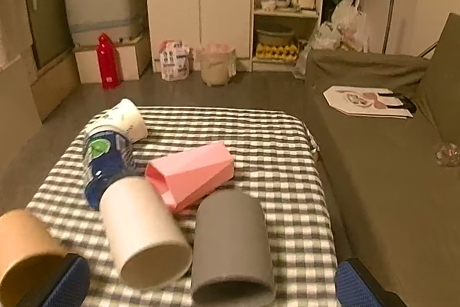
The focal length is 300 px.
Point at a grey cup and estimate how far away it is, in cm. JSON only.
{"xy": [231, 250], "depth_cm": 22.6}
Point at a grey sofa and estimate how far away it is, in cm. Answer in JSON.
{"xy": [393, 193], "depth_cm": 63.3}
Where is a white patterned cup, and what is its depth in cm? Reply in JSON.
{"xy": [124, 121], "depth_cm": 41.2}
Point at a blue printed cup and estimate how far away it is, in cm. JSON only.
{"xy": [107, 162], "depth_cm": 32.1}
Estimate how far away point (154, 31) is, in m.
1.828
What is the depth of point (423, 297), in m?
0.423
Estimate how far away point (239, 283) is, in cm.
26.5
